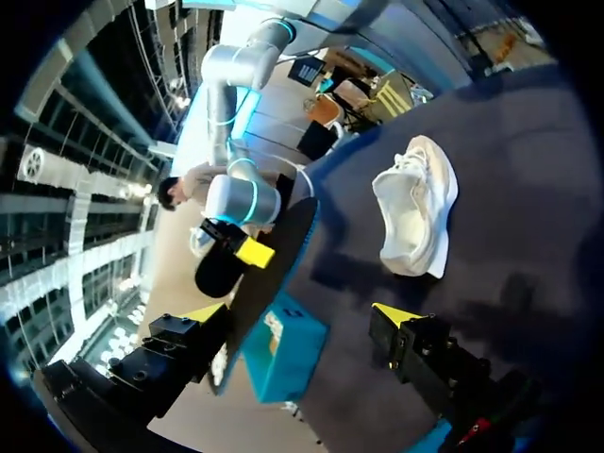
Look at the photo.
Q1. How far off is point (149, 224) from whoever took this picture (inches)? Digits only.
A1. 206.3

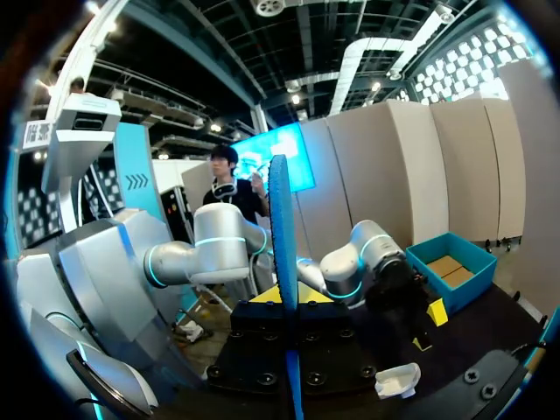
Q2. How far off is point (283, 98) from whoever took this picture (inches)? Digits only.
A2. 202.8

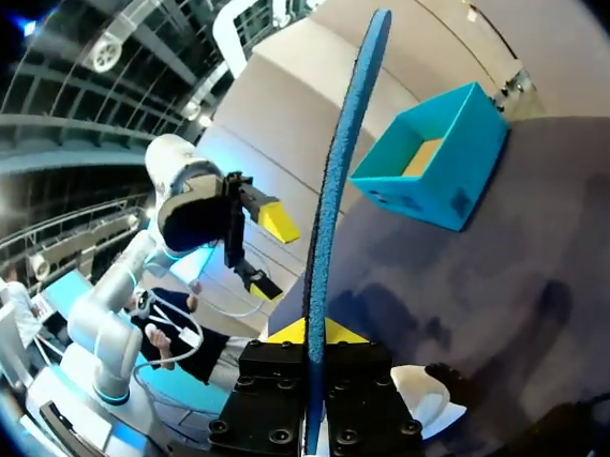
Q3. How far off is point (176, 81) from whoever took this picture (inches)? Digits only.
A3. 166.6

